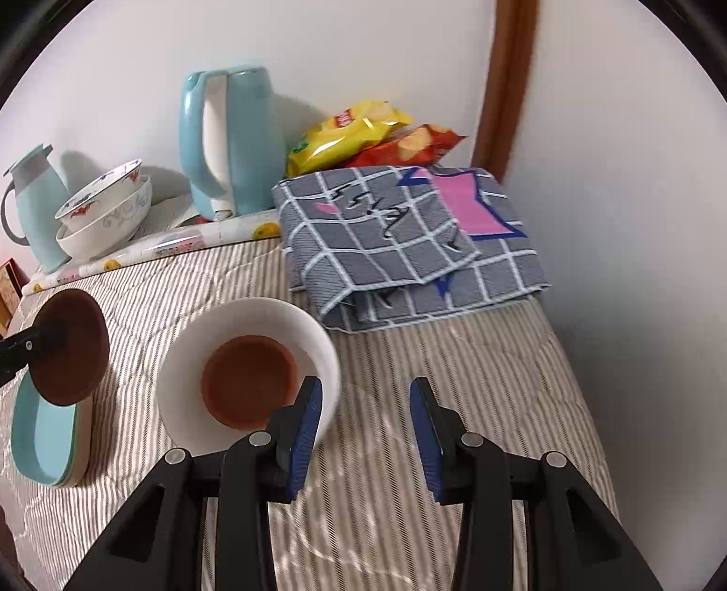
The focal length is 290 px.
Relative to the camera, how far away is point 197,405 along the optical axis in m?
0.162

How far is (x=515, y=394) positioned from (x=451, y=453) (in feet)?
0.608

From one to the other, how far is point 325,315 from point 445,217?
161 mm

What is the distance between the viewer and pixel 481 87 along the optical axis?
1.284 ft

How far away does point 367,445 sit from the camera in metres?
0.186

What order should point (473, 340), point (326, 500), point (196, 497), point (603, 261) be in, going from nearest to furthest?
point (196, 497) → point (326, 500) → point (473, 340) → point (603, 261)

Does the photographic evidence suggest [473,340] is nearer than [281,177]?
Yes

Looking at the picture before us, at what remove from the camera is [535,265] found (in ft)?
0.860

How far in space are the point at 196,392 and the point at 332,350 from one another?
0.103 meters

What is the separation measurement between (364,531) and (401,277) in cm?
20.3

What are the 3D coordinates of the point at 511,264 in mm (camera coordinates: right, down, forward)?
(152, -33, 267)

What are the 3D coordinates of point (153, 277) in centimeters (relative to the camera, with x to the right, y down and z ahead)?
(-26.3, -2.7, 29.1)

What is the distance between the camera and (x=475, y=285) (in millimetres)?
273

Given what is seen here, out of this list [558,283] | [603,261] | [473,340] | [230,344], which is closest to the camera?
[230,344]

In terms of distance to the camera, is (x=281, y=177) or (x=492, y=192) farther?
(x=281, y=177)

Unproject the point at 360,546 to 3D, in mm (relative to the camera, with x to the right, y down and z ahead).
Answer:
(-2, 164, 136)

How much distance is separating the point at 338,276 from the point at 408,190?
0.460ft

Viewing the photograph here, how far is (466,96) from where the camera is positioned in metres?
0.406

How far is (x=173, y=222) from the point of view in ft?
1.204

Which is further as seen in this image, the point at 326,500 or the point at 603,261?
the point at 603,261

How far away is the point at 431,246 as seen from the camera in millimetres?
279

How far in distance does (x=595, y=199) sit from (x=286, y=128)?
0.478 m

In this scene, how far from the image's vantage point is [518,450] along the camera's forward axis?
180 mm
